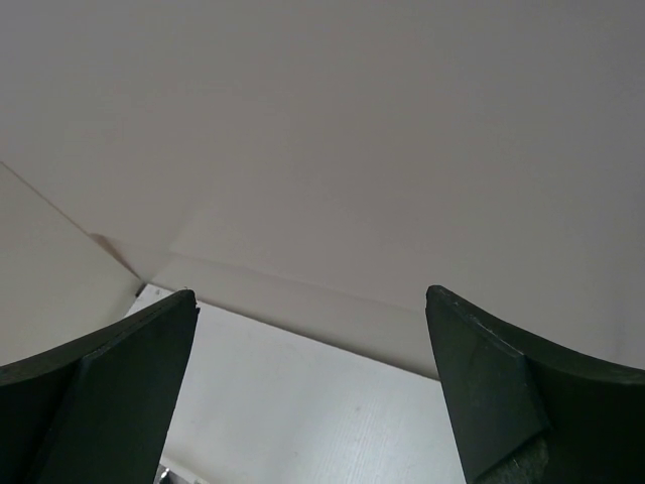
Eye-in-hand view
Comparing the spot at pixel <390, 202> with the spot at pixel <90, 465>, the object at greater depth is the spot at pixel <390, 202>.
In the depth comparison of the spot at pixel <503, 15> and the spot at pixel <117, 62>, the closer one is the spot at pixel <503, 15>.
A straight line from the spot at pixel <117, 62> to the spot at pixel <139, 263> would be 43.4 centimeters long.
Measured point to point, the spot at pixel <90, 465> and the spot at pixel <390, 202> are 23.3 centimeters apart.
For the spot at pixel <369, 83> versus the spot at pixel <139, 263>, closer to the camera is the spot at pixel <369, 83>.
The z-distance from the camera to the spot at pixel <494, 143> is 21.1 centimeters.
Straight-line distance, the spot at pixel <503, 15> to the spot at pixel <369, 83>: 7.0 centimeters.
